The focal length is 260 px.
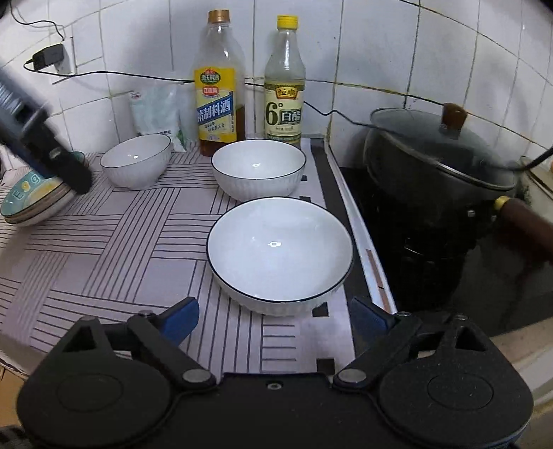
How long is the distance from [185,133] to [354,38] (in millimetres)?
374

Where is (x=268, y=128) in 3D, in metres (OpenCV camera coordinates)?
(-0.014, -0.158, 0.409)

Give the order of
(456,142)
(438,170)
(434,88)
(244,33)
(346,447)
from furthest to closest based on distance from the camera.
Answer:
1. (434,88)
2. (244,33)
3. (456,142)
4. (438,170)
5. (346,447)

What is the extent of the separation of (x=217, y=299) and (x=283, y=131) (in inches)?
11.27

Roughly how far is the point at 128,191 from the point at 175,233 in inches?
5.91

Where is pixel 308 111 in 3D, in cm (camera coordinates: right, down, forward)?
(6.1, -21.7, 46.5)

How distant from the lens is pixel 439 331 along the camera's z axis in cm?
7.2

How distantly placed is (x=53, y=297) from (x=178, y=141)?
0.349 m

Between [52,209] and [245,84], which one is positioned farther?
[245,84]

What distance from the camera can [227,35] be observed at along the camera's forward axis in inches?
12.76

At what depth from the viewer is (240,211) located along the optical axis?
237 mm

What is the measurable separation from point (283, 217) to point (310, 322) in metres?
0.100

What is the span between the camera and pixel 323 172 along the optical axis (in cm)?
41.7

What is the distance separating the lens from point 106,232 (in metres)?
0.288

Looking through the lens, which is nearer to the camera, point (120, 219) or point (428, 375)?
point (428, 375)

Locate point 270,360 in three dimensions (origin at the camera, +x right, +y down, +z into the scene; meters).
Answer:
(-0.005, 0.106, 0.185)

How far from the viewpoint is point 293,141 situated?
418 millimetres

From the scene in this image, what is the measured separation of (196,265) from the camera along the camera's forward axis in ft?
0.840

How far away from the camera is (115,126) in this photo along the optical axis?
0.465 metres

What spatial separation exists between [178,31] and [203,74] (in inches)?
5.12

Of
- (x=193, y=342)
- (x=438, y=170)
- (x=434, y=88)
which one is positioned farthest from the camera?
(x=434, y=88)

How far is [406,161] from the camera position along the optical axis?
28.5cm

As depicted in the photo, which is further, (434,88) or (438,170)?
(434,88)
